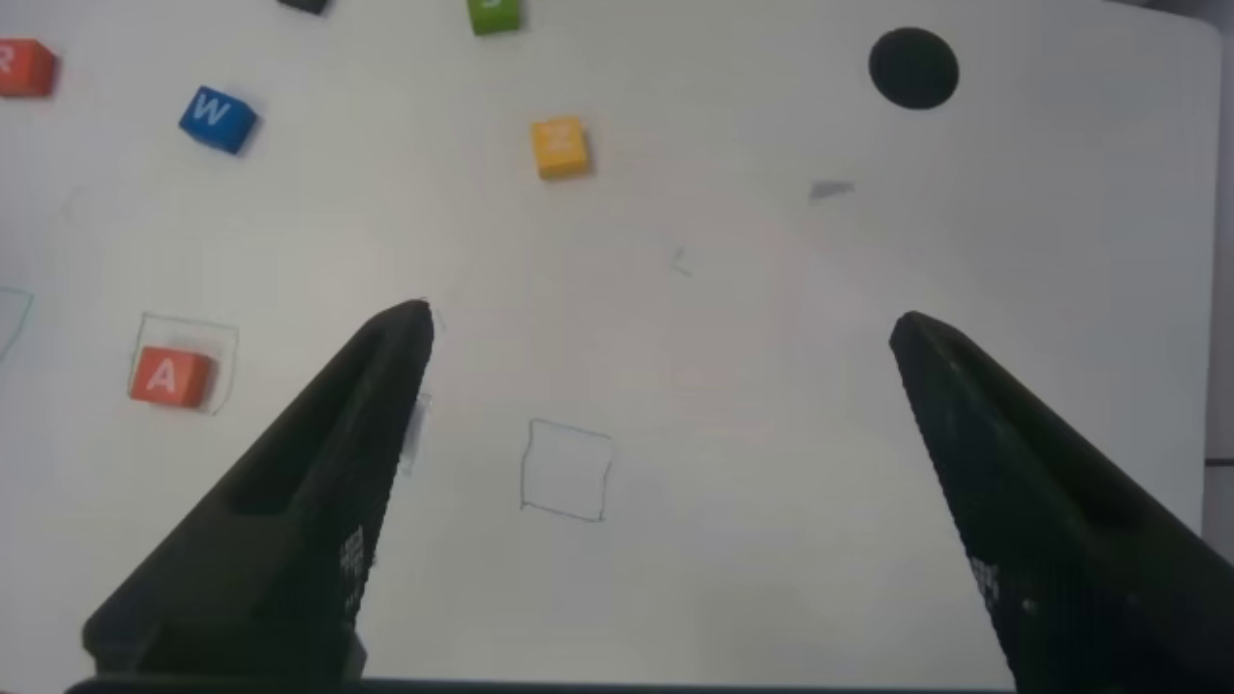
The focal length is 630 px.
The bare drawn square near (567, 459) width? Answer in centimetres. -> 4.7 centimetres
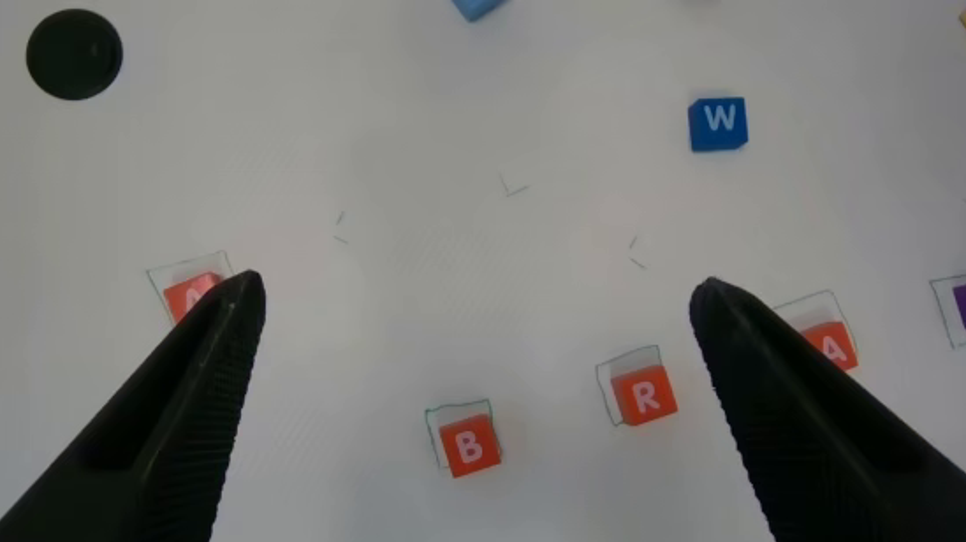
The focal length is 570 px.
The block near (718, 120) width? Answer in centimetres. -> 3.4 centimetres
